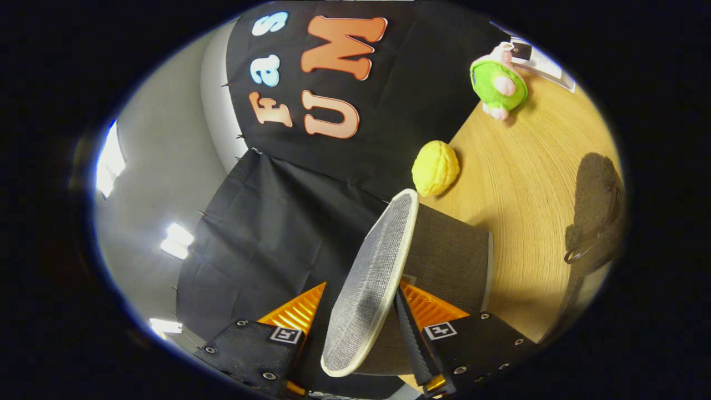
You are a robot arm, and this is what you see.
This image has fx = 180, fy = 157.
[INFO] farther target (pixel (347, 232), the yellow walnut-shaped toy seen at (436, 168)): pixel (347, 232)
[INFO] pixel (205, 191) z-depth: 2.48 m
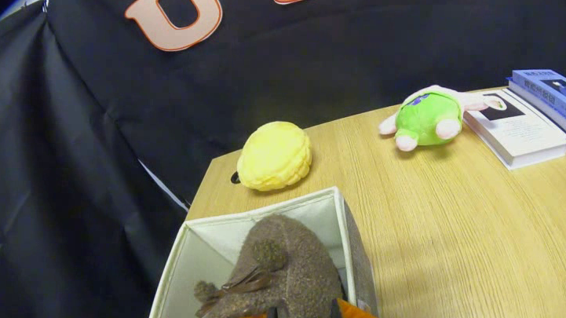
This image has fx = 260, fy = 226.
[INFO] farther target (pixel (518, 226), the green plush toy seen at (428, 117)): the green plush toy seen at (428, 117)
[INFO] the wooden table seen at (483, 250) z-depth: 0.24 m
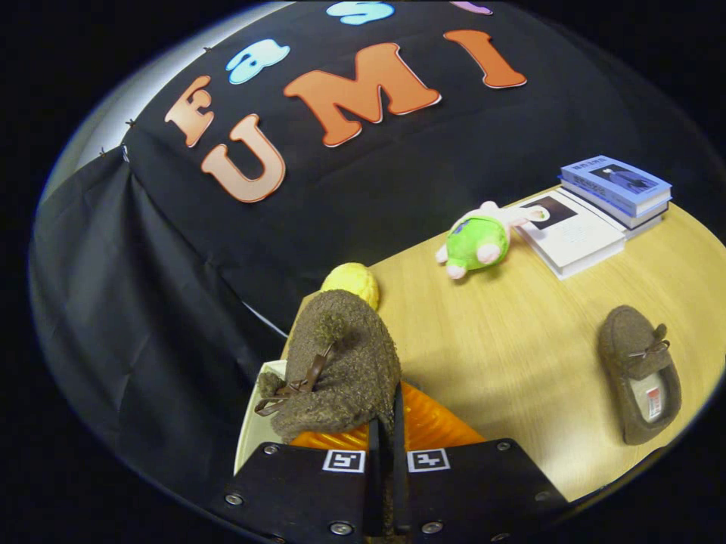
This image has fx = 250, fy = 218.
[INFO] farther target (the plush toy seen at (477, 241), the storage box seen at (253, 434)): the plush toy
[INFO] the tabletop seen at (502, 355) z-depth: 0.30 m
